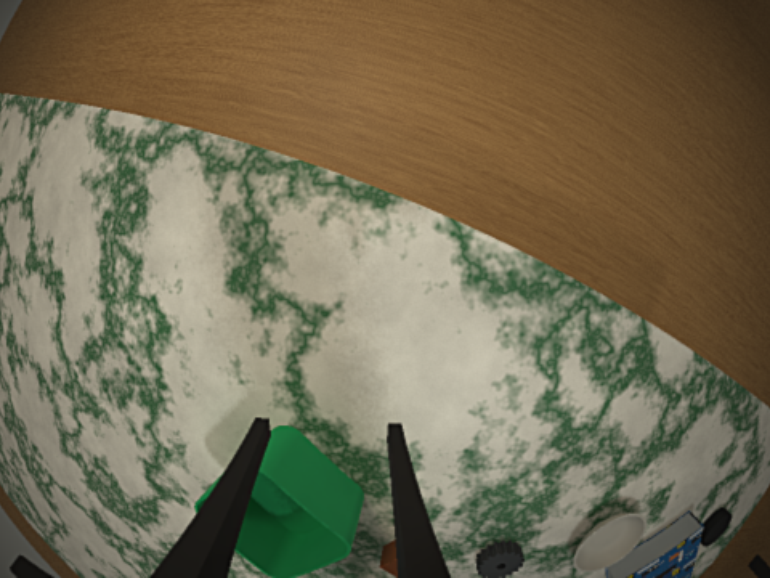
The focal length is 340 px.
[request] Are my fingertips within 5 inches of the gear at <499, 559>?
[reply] No
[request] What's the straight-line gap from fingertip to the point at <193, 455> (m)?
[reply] Roughly 0.251 meters
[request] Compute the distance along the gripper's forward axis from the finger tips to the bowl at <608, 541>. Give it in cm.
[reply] Roughly 4.5 centimeters
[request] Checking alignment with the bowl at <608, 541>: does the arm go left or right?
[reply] Right
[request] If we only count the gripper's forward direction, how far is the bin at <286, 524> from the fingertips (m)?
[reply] Roughly 0.103 meters
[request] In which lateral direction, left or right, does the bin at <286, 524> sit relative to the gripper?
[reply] Left
